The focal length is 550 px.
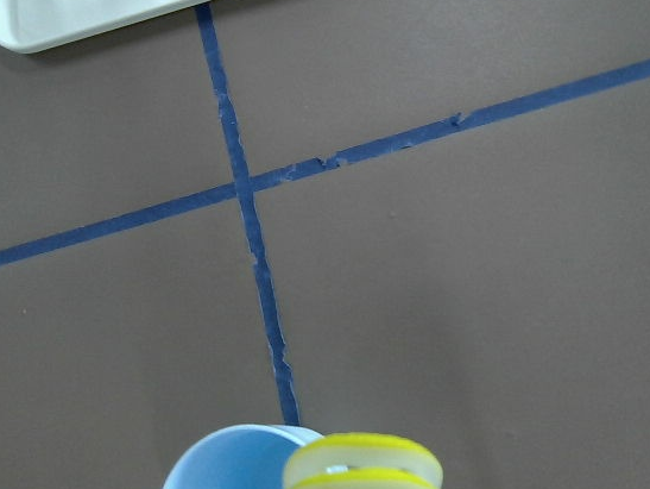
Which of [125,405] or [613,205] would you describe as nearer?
[613,205]

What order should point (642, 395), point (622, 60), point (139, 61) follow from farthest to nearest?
1. point (139, 61)
2. point (622, 60)
3. point (642, 395)

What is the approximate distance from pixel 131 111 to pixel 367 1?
16.6 centimetres

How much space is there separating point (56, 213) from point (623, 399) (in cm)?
34.0

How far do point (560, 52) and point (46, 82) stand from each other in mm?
327

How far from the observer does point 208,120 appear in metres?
0.342

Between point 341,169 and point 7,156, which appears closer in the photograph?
point 341,169

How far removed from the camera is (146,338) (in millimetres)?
320

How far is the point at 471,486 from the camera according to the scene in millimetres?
277

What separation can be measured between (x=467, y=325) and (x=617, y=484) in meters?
0.101

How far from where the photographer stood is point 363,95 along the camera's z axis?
1.076 feet

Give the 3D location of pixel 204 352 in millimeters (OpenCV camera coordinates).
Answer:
(-68, 62, 313)

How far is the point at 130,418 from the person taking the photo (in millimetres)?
313

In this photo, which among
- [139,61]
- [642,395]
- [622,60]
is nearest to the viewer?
[642,395]

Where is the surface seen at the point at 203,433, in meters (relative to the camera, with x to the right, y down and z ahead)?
(-0.067, 0.105, 0.304)

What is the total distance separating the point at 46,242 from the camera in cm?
34.3

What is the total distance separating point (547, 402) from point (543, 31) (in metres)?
0.206

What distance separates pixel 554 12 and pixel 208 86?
0.694ft

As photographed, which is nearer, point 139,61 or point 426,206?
point 426,206

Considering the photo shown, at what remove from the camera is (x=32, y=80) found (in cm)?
37.0

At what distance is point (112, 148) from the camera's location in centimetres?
34.9

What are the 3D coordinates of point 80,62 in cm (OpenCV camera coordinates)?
(-16.6, -12.3, 36.7)

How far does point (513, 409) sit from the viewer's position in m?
0.281
